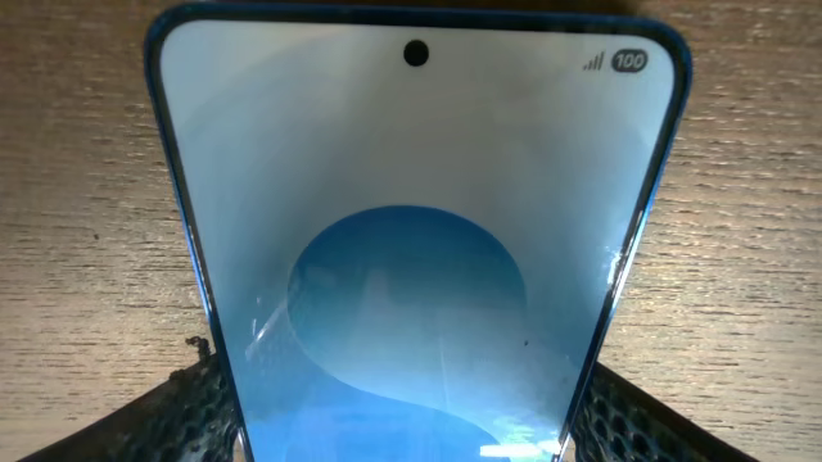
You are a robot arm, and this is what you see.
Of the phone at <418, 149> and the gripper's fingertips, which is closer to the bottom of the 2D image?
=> the gripper's fingertips
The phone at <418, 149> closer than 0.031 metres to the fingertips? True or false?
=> false
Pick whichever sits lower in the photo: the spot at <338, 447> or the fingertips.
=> the spot at <338, 447>
